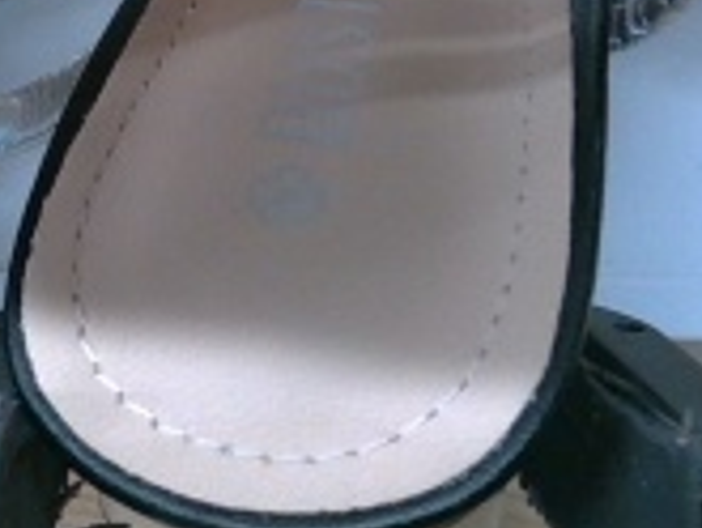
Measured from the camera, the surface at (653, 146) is 14.4 centimeters away.
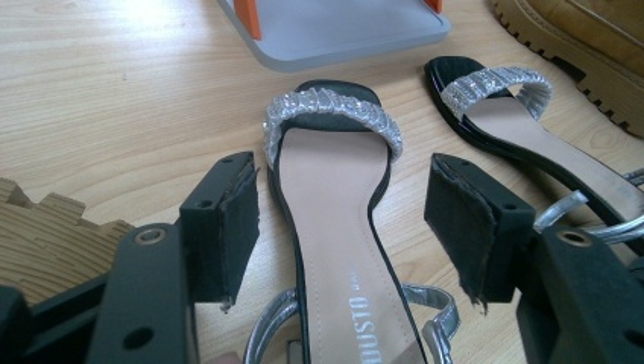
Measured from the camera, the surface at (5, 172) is 18.2 centimeters away.
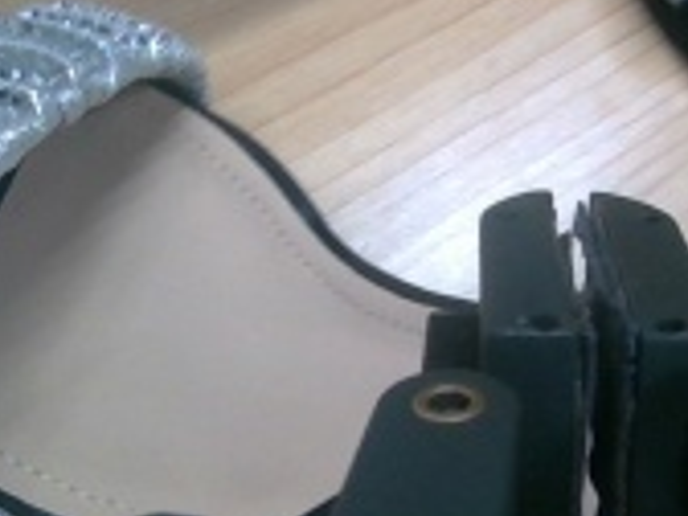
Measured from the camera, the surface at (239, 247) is 17.2 centimeters away.
